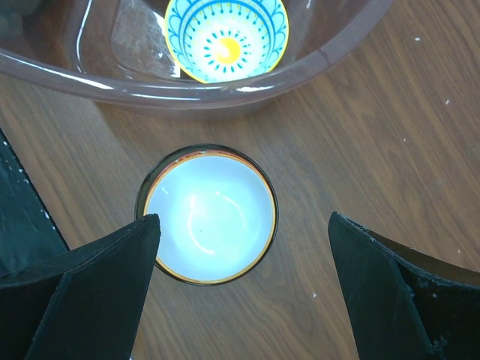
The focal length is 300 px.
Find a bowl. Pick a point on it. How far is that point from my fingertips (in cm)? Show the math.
Where the fingertips would meet: pixel (243, 220), depth ≈ 14.9 cm
Bowl: pixel (212, 198), depth ≈ 28.2 cm
Ahead = object depth − fingertip depth = 28.2 − 14.9 = 13.3 cm
Right of the fingertips ≈ -3.0 cm
Down from the fingertips ≈ -0.5 cm
Total distance = √(ahead² + right² + down²) = √(13.3² + (-3.0)² + (-0.5)²) = 13.6 cm
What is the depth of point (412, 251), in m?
0.093
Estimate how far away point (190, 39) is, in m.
0.317
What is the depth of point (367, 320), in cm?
10.3
